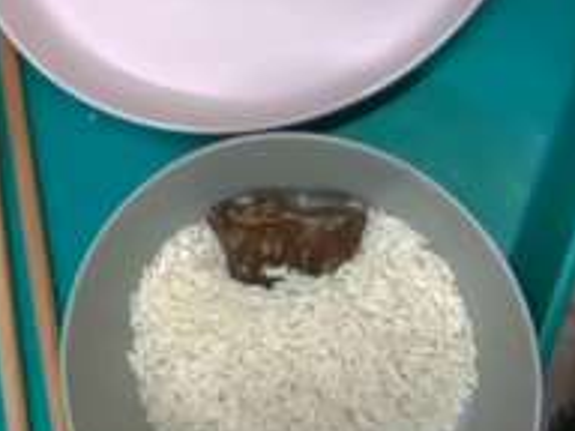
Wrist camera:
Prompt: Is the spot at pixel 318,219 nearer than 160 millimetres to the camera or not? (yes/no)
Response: No

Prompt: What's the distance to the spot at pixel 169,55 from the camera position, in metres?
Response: 0.316 metres

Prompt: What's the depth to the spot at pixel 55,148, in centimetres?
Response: 32.3 centimetres

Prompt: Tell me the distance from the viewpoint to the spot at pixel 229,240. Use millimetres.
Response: 284 millimetres

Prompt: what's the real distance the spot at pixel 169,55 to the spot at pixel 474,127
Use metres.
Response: 0.096 metres

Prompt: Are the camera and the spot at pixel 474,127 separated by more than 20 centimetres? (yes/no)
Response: Yes

